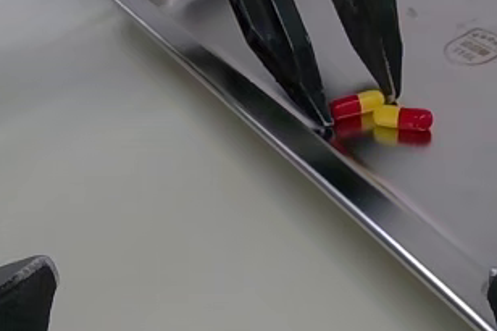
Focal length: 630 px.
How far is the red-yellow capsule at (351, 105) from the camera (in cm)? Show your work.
True size ~ 1.8 cm
Edge pixels: (330, 111), (382, 98)
Size in the image = sqrt((382 - 330)**2 + (111 - 98)**2) = 54 px
Distance from the camera = focal length * true size / size in the image = 630 * 1.8 / 54 = 21.0 cm
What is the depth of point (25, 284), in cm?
8.6
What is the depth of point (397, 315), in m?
0.167
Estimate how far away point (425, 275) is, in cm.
14.4
